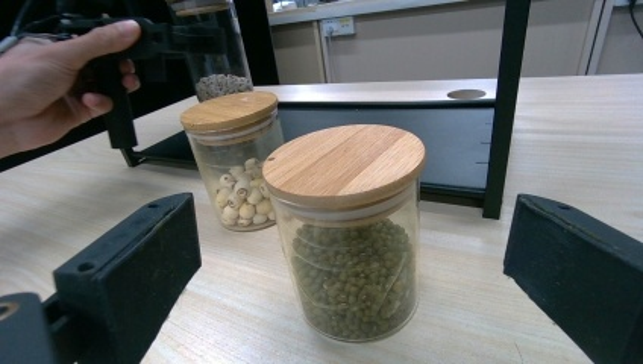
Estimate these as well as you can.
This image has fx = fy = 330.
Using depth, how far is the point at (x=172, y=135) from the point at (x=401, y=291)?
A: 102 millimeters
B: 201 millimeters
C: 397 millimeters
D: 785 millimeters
C
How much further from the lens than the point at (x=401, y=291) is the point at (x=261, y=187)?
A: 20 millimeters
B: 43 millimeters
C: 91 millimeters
C
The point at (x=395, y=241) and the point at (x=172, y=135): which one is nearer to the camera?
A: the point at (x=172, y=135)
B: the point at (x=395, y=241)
B
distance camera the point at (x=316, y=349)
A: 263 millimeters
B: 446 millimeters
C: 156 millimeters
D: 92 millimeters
C
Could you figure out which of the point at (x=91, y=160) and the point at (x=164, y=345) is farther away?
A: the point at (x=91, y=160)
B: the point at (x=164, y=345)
A
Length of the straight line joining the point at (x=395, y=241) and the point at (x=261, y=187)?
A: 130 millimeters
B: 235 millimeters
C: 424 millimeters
A
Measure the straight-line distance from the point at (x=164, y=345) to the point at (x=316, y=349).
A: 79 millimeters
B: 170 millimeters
A
